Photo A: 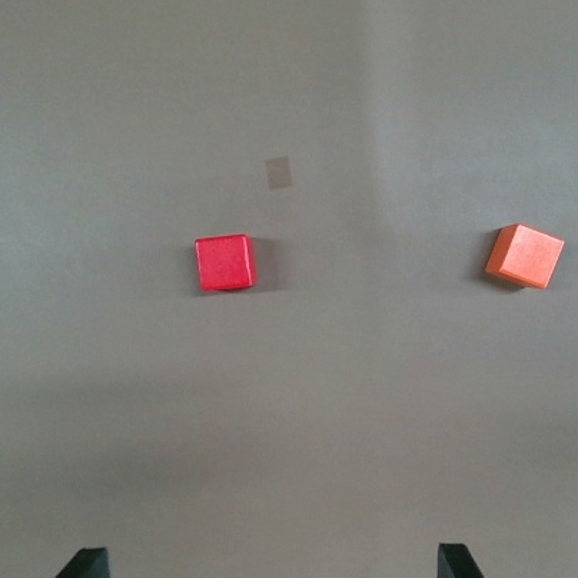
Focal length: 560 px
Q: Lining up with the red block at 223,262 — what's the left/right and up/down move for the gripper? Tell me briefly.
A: That's 0.074 meters left and 0.110 meters up.
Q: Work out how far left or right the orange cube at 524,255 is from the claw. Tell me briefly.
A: That's 0.212 meters right.
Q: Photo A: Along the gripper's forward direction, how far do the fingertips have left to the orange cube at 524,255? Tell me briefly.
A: The orange cube at 524,255 is 0.374 meters ahead.
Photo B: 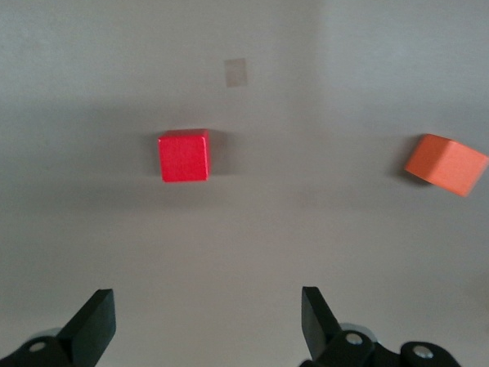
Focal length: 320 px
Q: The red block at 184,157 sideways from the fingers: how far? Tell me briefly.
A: 0.037 meters left, more or less.
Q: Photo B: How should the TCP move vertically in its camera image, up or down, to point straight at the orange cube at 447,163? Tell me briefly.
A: Up, toward the orange cube at 447,163.
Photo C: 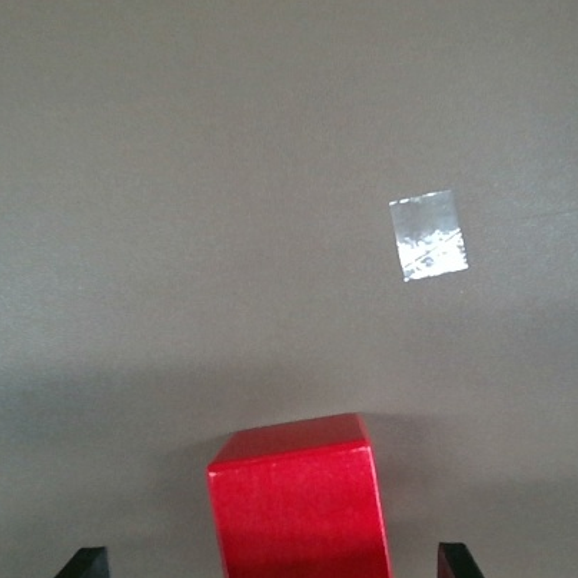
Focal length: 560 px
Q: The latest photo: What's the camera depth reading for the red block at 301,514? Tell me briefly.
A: It's 0.163 meters away.
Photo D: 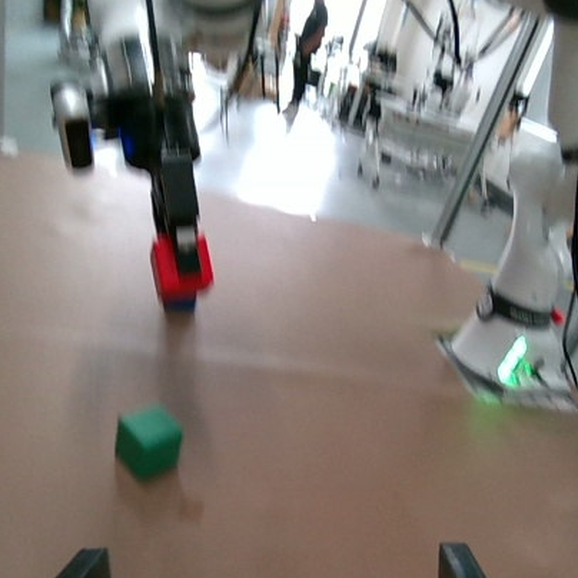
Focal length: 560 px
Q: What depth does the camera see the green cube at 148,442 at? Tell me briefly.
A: It's 0.563 meters away.
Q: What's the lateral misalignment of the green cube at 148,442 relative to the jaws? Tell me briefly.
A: About 0.157 meters left, I think.
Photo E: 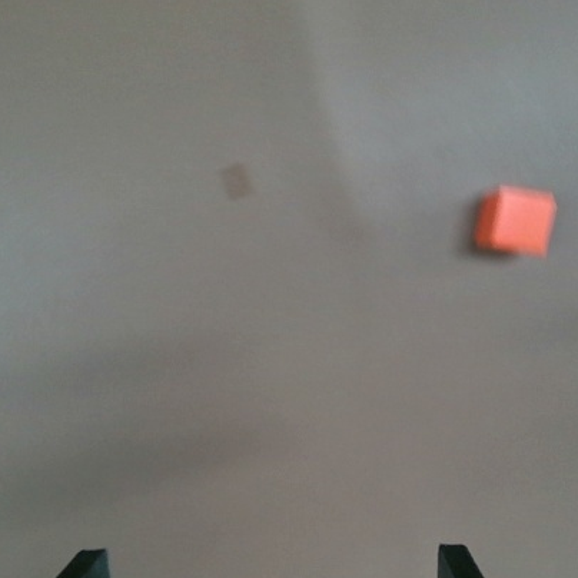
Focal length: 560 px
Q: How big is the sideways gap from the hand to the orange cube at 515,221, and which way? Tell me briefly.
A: Should be 0.189 meters right.
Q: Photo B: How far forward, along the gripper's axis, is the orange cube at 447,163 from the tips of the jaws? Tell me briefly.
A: Around 0.177 meters to go.
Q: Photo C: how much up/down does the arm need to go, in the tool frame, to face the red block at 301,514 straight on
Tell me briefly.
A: Target offset 0.013 meters up.
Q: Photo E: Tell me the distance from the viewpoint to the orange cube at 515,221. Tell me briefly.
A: Maybe 0.486 meters.
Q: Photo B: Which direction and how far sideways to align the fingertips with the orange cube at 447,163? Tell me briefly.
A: Approximately 0.242 meters right.
